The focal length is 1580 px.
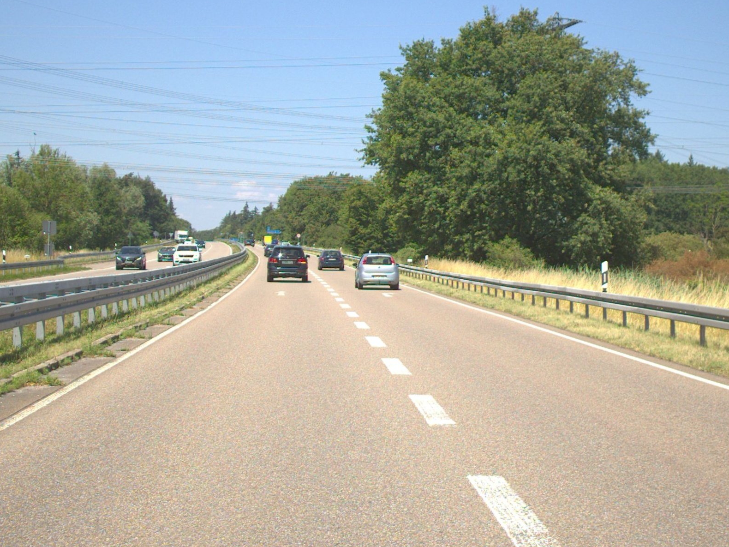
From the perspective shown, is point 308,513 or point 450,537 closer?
point 450,537

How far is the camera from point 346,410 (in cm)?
1517

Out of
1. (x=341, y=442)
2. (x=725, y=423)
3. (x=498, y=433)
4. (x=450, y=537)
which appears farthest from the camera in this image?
(x=725, y=423)

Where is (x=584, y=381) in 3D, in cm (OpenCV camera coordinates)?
(263, 127, 1882)

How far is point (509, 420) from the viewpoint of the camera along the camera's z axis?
47.4ft

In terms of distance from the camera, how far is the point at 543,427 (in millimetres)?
13826

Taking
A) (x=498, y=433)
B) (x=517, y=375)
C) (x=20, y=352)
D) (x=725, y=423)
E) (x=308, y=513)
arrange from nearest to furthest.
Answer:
(x=308, y=513) → (x=498, y=433) → (x=725, y=423) → (x=517, y=375) → (x=20, y=352)

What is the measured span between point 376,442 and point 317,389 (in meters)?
4.87

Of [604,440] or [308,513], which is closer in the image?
[308,513]

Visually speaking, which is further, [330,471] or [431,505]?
[330,471]

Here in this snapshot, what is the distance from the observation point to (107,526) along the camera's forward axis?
344 inches

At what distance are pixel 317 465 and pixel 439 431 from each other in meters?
2.45

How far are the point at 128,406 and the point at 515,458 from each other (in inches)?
198

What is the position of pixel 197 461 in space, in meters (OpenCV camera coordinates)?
(-1.21, 1.35, 11.45)

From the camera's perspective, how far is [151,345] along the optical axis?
25.4 metres

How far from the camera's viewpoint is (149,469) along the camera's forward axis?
36.1ft

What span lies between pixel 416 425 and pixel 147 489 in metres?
4.28

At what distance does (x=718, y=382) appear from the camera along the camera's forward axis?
741 inches

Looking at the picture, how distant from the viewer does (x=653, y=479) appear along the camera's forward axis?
10713 millimetres

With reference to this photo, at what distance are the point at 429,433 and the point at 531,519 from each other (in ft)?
13.8

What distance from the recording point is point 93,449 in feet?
39.9

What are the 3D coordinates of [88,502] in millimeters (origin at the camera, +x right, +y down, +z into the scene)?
(-1666, 1374, 9572)

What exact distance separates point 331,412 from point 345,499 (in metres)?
5.21
